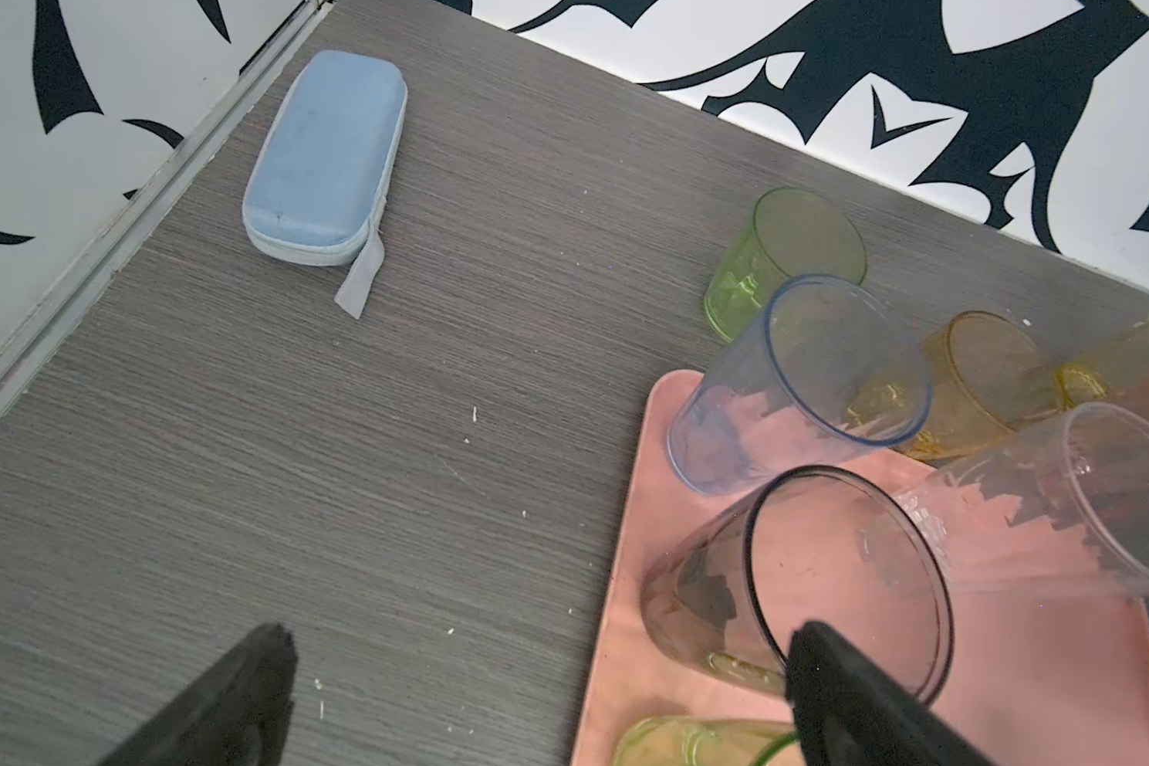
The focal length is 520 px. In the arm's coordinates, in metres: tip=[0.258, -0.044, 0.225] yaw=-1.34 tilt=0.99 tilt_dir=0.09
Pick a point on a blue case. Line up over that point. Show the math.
Blue case: at (319, 178)
Going straight down, the gripper lands at: (449, 669)
Error right in the image ≈ -0.108 m
Error up in the image ≈ 0.269 m
Image right, in the arm's axes = (cos(yaw), sin(yaw)) = (cos(-1.34), sin(-1.34)) = (0.229, -0.973)
Image up, in the arm's axes = (-sin(yaw), cos(yaw)) = (0.973, 0.229)
Move = error right × image right + error up × image up = -0.108 × (0.229, -0.973) + 0.269 × (0.973, 0.229) = (0.237, 0.167) m
Goal = tip + move = (0.258, -0.044) + (0.237, 0.167) = (0.495, 0.123) m
Distance to move = √(0.237² + 0.167²) = 0.290 m
Lined up already (within 0.02 m)? 0.290 ≥ 0.02, so no
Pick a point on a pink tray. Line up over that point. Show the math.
Pink tray: at (1055, 690)
Going straight down, the gripper lands at: (449, 669)
Error right in the image ≈ 0.393 m
Error up in the image ≈ -0.017 m
Image right, in the arm's axes = (cos(yaw), sin(yaw)) = (cos(-1.34), sin(-1.34)) = (0.229, -0.973)
Image up, in the arm's axes = (-sin(yaw), cos(yaw)) = (0.973, 0.229)
Move = error right × image right + error up × image up = 0.393 × (0.229, -0.973) + (-0.017) × (0.973, 0.229) = (0.073, -0.386) m
Goal = tip + move = (0.258, -0.044) + (0.073, -0.386) = (0.331, -0.430) m
Distance to move = √(0.073² + (-0.386)²) = 0.393 m
Lined up already (within 0.02 m)? 0.393 ≥ 0.02, so no
